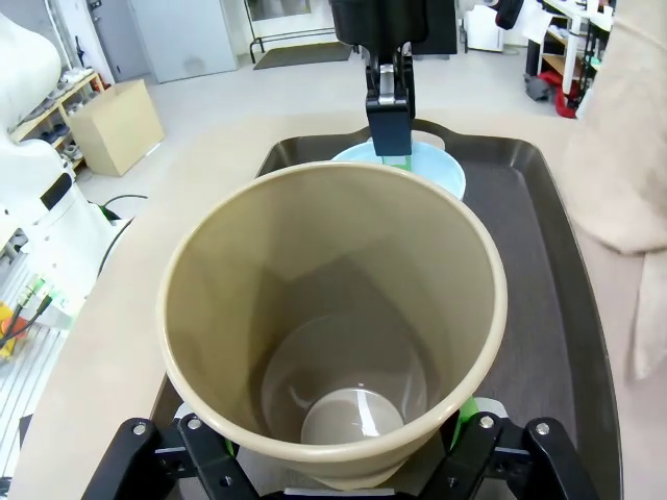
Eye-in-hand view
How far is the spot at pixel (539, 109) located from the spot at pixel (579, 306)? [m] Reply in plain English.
Roughly 2.5 m in a straight line.
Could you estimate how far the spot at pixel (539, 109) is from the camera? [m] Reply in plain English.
Roughly 2.1 m.
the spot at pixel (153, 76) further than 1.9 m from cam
yes
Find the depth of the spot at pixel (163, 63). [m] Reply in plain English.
That's 3.3 m.
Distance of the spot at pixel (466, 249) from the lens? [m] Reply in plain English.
The spot at pixel (466, 249) sits about 0.1 m away.
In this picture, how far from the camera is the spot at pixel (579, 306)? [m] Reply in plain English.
Around 0.2 m.
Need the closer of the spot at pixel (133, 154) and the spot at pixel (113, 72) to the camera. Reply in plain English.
Should be the spot at pixel (133, 154).
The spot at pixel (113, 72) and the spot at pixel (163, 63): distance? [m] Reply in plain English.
Around 1.4 m, point to point.
